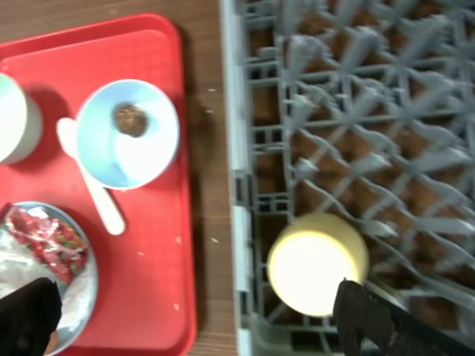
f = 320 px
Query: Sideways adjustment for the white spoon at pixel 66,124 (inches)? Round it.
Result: Left 6 in.
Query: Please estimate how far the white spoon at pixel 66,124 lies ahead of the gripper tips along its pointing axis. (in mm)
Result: 317 mm.
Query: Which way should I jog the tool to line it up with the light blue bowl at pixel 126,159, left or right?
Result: Left.
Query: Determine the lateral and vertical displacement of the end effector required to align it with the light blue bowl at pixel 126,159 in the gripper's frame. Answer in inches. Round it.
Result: Left 3 in, then down 3 in.
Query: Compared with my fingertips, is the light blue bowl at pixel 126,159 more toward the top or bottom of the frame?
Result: Top.
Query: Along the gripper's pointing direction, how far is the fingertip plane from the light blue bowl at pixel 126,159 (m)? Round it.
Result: 0.29 m.
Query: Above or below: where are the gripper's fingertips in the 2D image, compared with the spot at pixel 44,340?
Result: Above.
